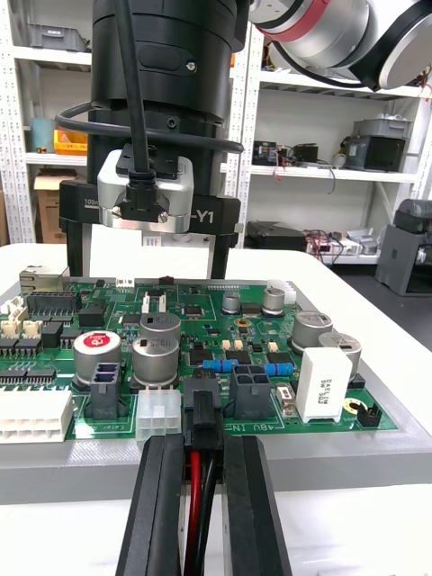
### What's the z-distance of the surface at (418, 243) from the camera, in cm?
249.4 centimetres, roughly.

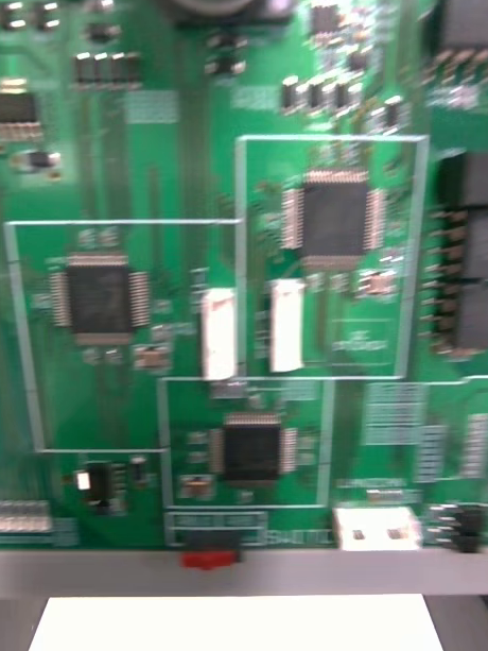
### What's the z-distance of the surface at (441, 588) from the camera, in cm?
7.6 centimetres, roughly.

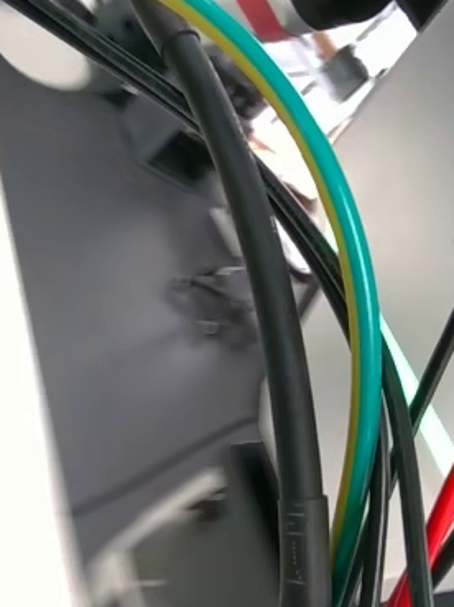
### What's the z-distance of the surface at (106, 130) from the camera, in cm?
292.2 centimetres, roughly.

